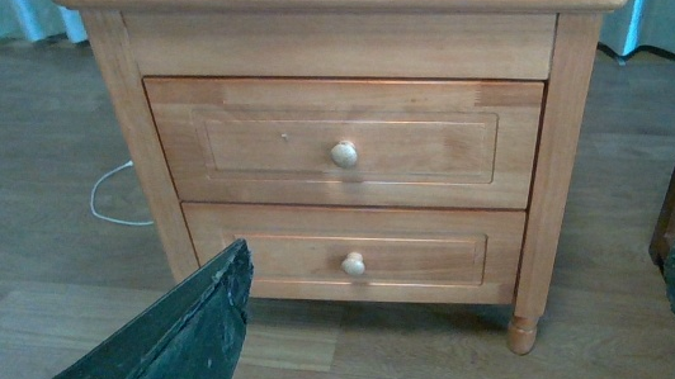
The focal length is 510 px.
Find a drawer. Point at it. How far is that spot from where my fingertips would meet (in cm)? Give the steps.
Where the fingertips would meet: at (446, 251), depth ≈ 10.0 cm
Drawer: at (421, 255), depth ≈ 57.3 cm
Ahead = object depth - fingertip depth = 57.3 - 10.0 = 47.3 cm
Right of the fingertips ≈ 0.9 cm
Down from the fingertips ≈ 11.1 cm
Total distance = sqrt(ahead^2 + right^2 + down^2) = sqrt(47.3^2 + 0.9^2 + 11.1^2) = 48.6 cm
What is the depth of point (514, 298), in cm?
61.4
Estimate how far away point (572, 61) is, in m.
0.44
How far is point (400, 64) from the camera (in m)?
0.45
